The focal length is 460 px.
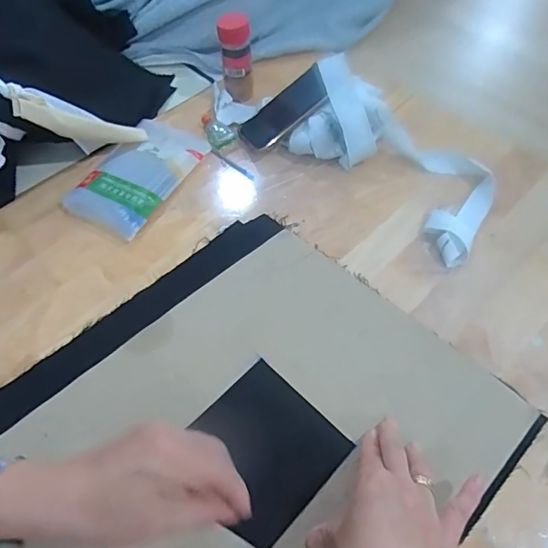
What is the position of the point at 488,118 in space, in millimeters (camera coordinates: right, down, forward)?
(286, -208, 621)

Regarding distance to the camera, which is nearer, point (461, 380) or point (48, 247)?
point (461, 380)

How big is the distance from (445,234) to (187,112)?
390 mm

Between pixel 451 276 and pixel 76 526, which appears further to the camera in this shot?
pixel 451 276

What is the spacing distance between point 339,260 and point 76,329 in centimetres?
28.4

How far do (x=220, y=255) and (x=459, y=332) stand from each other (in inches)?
10.25

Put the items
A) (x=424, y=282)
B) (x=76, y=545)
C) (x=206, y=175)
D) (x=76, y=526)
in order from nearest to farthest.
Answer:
1. (x=76, y=526)
2. (x=76, y=545)
3. (x=424, y=282)
4. (x=206, y=175)

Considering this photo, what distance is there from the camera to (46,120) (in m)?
0.547

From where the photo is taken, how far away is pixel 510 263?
1.634ft

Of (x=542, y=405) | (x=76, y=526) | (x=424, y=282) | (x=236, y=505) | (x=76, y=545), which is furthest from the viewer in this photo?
(x=424, y=282)

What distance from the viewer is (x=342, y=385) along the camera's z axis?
1.383ft

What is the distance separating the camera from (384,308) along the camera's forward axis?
1.526 ft

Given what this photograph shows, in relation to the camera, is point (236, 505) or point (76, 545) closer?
point (236, 505)

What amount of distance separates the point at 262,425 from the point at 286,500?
0.210 ft

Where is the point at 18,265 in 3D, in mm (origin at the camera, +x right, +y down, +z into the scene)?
(-287, -9, 521)

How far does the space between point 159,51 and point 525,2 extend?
0.627m

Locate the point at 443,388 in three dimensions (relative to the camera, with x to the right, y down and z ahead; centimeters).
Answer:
(15.2, 10.3, 41.8)

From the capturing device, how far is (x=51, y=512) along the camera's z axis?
0.863ft

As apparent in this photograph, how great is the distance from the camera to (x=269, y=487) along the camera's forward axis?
1.255 feet

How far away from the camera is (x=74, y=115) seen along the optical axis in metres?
0.561

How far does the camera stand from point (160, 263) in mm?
515

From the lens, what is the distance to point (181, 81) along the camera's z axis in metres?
0.705

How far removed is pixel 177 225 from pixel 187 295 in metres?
0.104
